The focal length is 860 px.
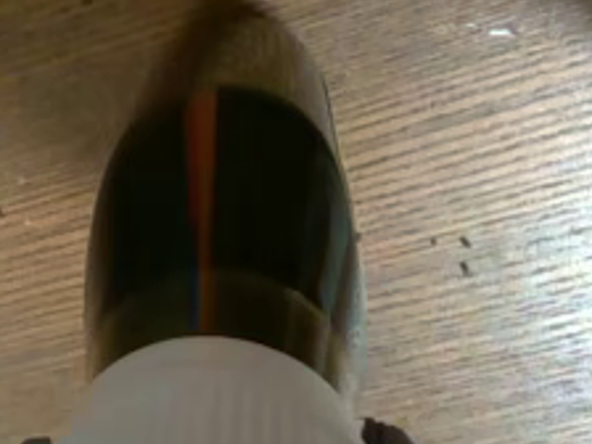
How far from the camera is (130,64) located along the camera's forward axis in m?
0.16

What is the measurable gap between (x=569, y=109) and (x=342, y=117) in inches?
1.67

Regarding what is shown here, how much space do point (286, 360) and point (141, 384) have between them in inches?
0.52

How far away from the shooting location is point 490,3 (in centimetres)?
15.9

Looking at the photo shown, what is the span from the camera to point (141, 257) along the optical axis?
9.0cm

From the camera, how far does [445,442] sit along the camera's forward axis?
7.90 inches

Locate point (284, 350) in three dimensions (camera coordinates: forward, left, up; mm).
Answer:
(79, 1, -11)

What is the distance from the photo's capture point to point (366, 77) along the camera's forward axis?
0.535 feet

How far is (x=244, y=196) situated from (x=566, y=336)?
0.388 feet

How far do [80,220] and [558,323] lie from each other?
3.99 inches

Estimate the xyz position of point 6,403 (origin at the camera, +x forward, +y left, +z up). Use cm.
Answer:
(18.8, 6.5, -4.1)

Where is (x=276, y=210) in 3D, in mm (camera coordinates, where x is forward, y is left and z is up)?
(94, 2, 1)

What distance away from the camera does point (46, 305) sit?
0.584 feet

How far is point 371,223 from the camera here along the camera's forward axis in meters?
0.18

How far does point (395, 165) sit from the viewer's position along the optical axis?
17.1 centimetres

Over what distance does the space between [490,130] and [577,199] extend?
0.02 m

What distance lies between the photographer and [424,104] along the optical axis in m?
0.17

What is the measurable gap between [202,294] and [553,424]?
0.456 feet
